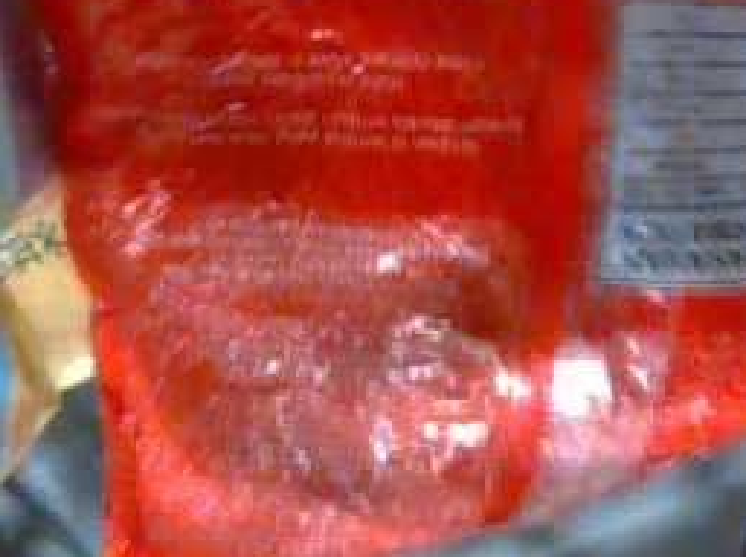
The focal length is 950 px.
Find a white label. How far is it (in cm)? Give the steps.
Pixel: (718, 137)
Edge pixels: (705, 286), (726, 5)
Apparent size = sqrt((726 - 705)^2 + (286 - 5)^2) = 282 px
True size: about 3.1 cm
Distance from the camera = focal length * true size / apparent size = 950 * 3.1 / 282 = 10.4 cm
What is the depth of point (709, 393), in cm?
11.2
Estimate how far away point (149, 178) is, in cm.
10.2
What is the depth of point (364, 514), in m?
0.128
